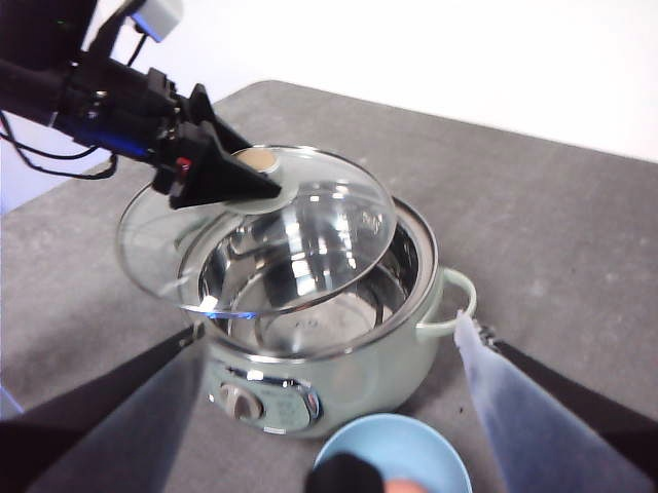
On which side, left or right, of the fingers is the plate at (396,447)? right
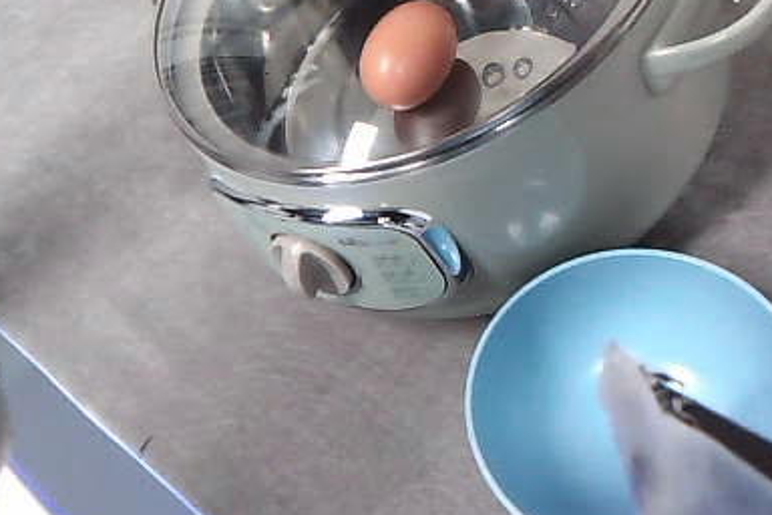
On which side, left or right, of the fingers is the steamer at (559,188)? right
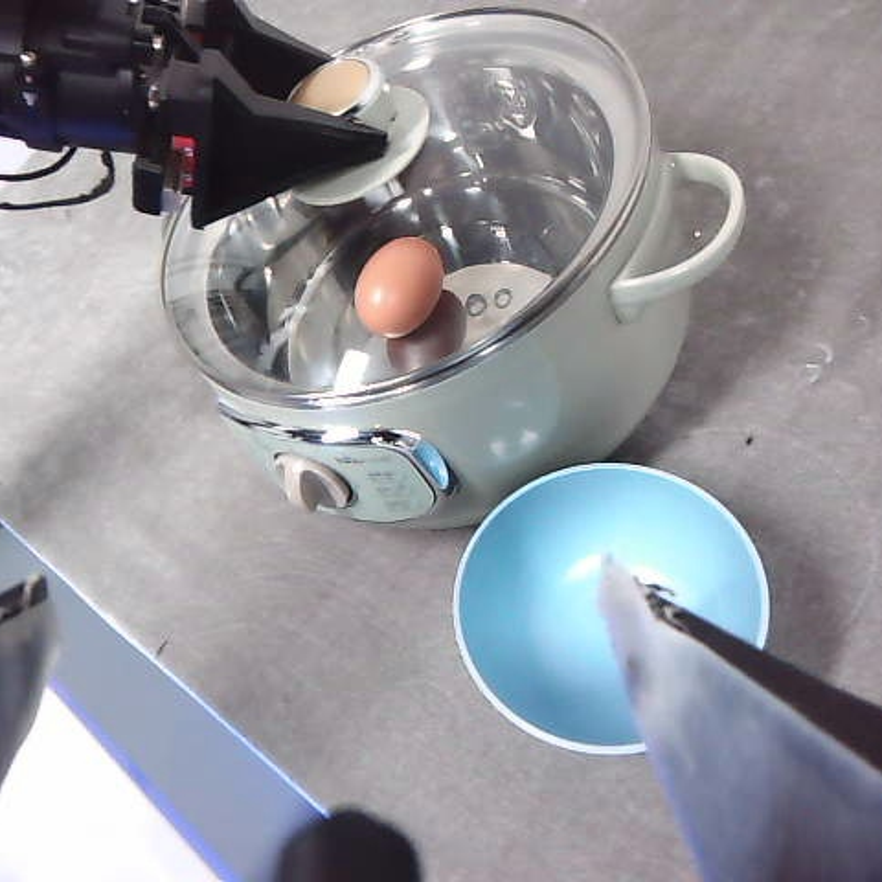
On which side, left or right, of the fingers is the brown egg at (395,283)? right
